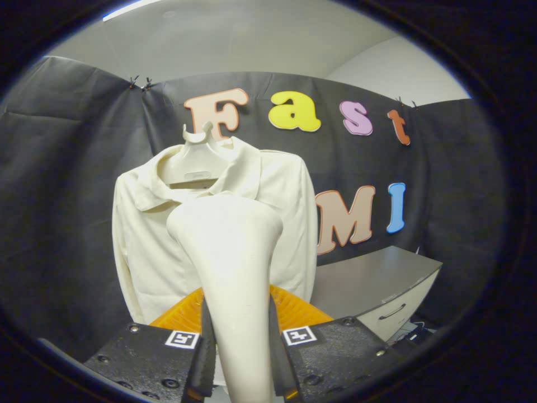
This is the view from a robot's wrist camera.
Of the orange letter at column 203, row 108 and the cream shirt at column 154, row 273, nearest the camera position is the cream shirt.
